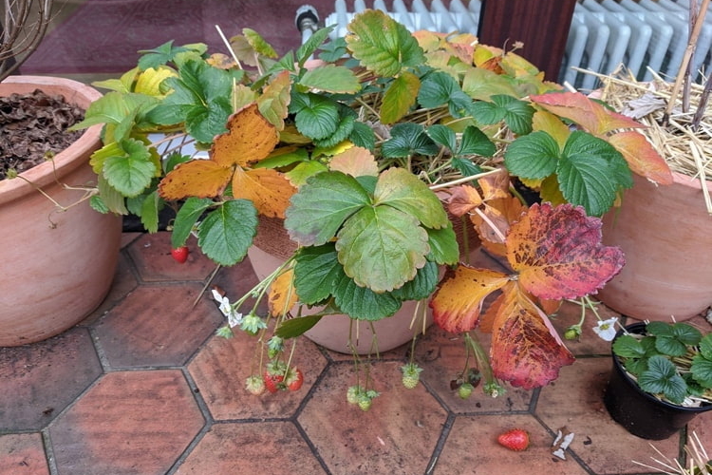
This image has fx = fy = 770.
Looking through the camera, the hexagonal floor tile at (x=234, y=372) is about 98.8 centimeters away.
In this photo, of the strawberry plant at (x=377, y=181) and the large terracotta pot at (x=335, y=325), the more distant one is the large terracotta pot.
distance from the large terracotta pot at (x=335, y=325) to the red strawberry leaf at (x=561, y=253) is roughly 36.1 centimeters
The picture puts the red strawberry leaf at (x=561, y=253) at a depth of 64.3 centimeters.
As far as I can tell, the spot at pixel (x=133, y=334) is 103.6 centimeters from the camera.
